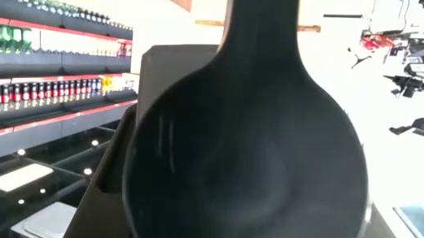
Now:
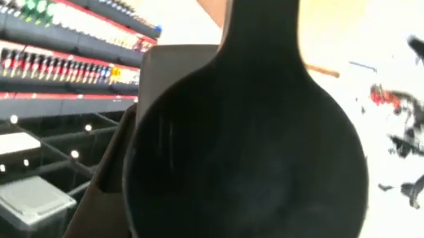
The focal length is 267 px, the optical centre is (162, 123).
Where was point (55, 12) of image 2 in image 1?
[32, 38]
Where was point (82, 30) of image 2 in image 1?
[63, 49]
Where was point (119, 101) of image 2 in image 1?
[118, 110]
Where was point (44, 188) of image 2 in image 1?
[66, 211]
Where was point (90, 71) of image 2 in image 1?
[81, 87]
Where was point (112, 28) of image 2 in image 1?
[92, 40]
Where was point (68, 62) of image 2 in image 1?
[57, 83]
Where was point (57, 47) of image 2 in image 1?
[43, 72]
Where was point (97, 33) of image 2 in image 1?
[78, 49]
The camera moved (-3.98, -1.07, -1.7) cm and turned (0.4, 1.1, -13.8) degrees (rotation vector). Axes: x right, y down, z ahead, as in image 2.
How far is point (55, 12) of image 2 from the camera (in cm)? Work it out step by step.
Same point in image 1: (32, 38)
Lens distortion: small
Corrected for the turn = (32, 38) rotated by (-0.4, -1.1, 13.8) degrees = (50, 10)
Disparity in x = 50 - 55 = -5 px, too small to triangulate
Depth by eye ≈ 271.9 cm
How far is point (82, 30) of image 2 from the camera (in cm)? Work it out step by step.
Same point in image 1: (63, 49)
Lens distortion: small
Corrected for the turn = (63, 49) rotated by (-0.4, -1.1, 13.8) degrees = (78, 28)
Disparity in x = 78 - 82 = -4 px, too small to triangulate
Depth by eye ≈ 315.8 cm
